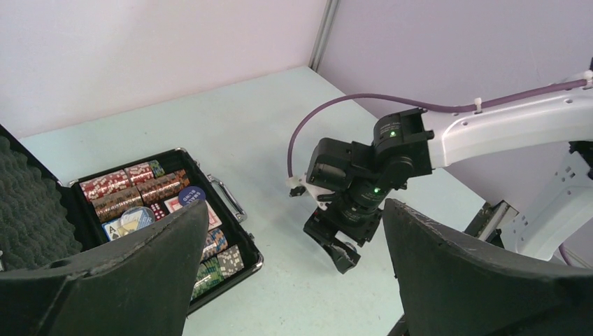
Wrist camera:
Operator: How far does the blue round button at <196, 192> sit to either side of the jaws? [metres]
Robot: Estimate: 0.185 m to the left.
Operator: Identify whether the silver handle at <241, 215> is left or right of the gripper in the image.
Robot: Left, as far as I can tell.
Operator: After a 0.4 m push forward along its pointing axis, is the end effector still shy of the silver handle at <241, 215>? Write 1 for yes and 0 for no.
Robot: 0
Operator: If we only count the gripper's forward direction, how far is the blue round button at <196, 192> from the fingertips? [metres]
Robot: That'd be 0.240 m.
